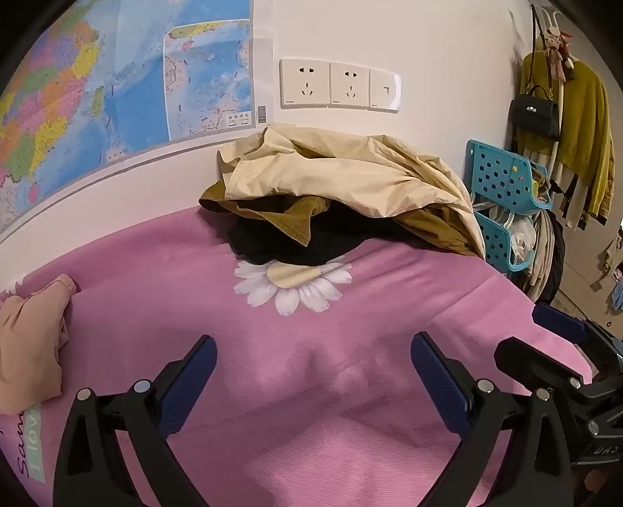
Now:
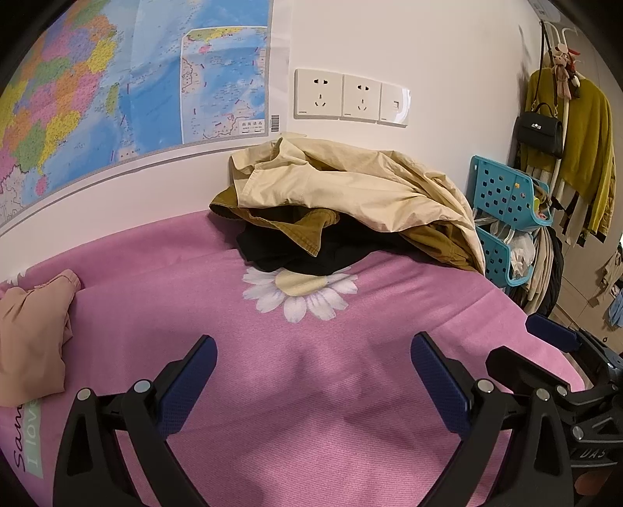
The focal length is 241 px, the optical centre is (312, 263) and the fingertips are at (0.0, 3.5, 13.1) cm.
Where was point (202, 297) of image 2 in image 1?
[195, 294]
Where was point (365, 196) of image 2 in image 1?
[356, 182]
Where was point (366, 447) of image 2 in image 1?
[364, 445]
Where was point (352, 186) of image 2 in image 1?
[342, 172]
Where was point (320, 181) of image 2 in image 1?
[308, 169]
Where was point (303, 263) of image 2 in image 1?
[297, 254]
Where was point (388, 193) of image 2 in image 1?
[380, 177]
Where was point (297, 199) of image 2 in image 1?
[284, 188]
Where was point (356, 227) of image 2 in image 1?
[348, 215]
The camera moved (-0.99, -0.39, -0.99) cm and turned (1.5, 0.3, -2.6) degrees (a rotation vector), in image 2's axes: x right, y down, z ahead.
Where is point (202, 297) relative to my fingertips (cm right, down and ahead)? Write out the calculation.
Match in image 1: (195, 294)
Lens distortion: too large to triangulate
Depth by eye: about 27.8 cm
Right of the camera: about -13.7 cm
Down from the camera: about 4.2 cm
Offset = (right, down, depth) - fingertips = (-13.7, 4.2, 27.8) - (0.0, 3.5, 13.1) = (-13.7, 0.7, 14.7) cm
If I closed now, would that point be between the fingertips? no
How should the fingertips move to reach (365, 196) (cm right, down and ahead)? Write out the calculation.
Match in image 1: (356, 182)
Lens distortion: small
With the camera's turn undone = (356, 182) rotated by (-1.5, -0.3, 2.6) degrees = (358, 191)
Shift in x = 358 - 365 = -7 px, too small to triangulate
Depth by eye: about 28.1 cm
Right of the camera: about 6.6 cm
Down from the camera: about -8.2 cm
Offset = (right, down, depth) - fingertips = (6.6, -8.2, 28.1) - (0.0, 3.5, 13.1) = (6.6, -11.7, 15.0) cm
If I closed now, would that point be between the fingertips? no
